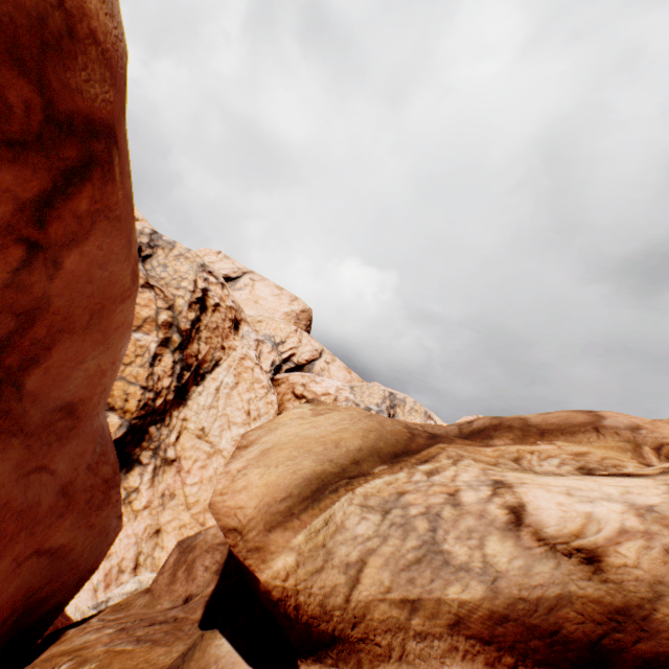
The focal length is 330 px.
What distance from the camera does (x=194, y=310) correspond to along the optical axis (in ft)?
86.2

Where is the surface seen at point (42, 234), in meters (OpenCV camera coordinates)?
(-2.95, -1.01, 3.37)

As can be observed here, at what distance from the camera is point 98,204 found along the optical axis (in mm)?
3873

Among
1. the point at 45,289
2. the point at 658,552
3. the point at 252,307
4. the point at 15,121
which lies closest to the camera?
the point at 658,552

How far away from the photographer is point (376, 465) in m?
4.25

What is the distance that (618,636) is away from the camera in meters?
2.36

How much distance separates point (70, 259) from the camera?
3.81 m

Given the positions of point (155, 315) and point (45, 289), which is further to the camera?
point (155, 315)

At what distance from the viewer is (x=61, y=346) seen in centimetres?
425

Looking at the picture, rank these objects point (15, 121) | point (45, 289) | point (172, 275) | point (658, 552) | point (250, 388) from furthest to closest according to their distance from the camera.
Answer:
1. point (250, 388)
2. point (172, 275)
3. point (45, 289)
4. point (15, 121)
5. point (658, 552)

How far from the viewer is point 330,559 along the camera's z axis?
309 cm

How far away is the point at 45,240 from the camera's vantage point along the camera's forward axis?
11.3ft

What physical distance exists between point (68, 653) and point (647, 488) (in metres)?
6.51

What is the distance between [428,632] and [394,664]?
42 centimetres

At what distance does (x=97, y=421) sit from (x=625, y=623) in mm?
6977

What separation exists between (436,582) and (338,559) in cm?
87

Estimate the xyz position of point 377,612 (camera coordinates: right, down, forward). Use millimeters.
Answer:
(385, 2465, 2971)

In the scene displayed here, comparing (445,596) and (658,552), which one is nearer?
(658,552)

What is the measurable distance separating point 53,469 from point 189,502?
72.3ft

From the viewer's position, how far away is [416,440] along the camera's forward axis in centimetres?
551

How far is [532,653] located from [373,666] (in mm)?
1327

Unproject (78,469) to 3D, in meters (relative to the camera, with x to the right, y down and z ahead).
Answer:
(-4.22, 2.24, 5.52)

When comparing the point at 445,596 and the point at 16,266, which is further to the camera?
the point at 16,266
